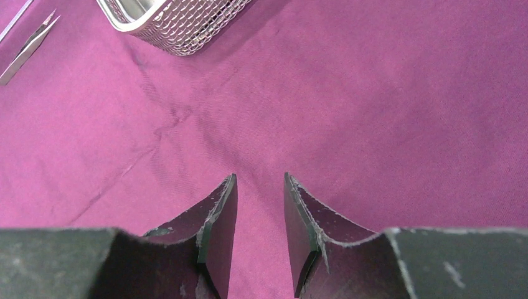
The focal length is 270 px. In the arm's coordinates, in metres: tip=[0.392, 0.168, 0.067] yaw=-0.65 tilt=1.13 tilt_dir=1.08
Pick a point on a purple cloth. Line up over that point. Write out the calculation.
Purple cloth: pixel (360, 94)
Where the gripper would land: (285, 187)
Offset right in the picture ≈ 0.058 m
Offset up in the picture ≈ 0.064 m
Picture right, in the arm's axes = (cos(yaw), sin(yaw)) = (cos(-0.65), sin(-0.65)) = (0.796, -0.605)
Picture up, in the arm's axes = (-sin(yaw), cos(yaw)) = (0.605, 0.796)
Move = offset right · picture right + offset up · picture up = 0.058 · (0.796, -0.605) + 0.064 · (0.605, 0.796) = (0.085, 0.016) m
Target = tip + move = (0.392, 0.168) + (0.085, 0.016) = (0.477, 0.184) m
Length of the move = √(0.085² + 0.016²) = 0.086 m
Lined up to begin with (within 0.02 m)? 0.086 ≥ 0.02, so no
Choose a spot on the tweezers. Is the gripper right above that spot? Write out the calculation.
Tweezers: pixel (35, 40)
Where the gripper would land: (285, 187)
Offset right in the picture ≈ -0.335 m
Offset up in the picture ≈ 0.203 m
Picture right, in the arm's axes = (cos(yaw), sin(yaw)) = (cos(-0.65), sin(-0.65)) = (0.796, -0.605)
Picture up, in the arm's axes = (-sin(yaw), cos(yaw)) = (0.605, 0.796)
Move = offset right · picture right + offset up · picture up = -0.335 · (0.796, -0.605) + 0.203 · (0.605, 0.796) = (-0.144, 0.364) m
Target = tip + move = (0.392, 0.168) + (-0.144, 0.364) = (0.248, 0.532) m
Length of the move = √((-0.144)² + 0.364²) = 0.391 m
Lined up (within 0.02 m)? 0.391 ≥ 0.02, so no
